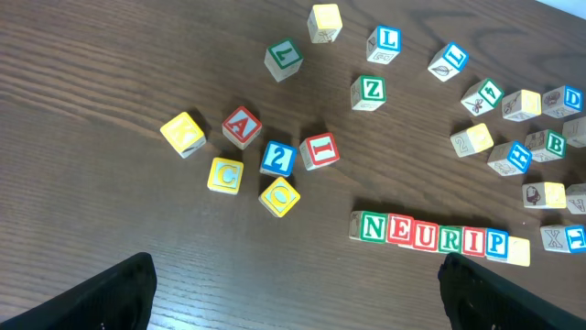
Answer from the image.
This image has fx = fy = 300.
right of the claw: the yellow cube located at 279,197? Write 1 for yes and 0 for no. 0
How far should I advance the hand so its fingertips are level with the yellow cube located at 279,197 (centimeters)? 18 centimeters
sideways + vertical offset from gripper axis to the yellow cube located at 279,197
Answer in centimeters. left: 1 centimeter, down: 9 centimeters
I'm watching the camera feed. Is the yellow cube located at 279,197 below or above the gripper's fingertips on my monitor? above
